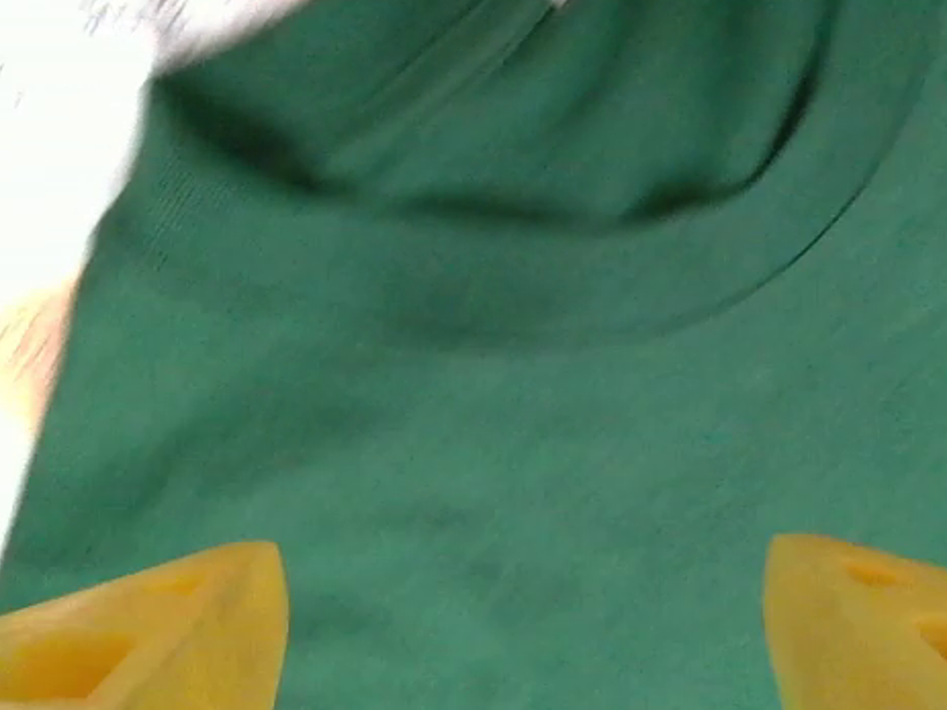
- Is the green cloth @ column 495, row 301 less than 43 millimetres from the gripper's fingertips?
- no
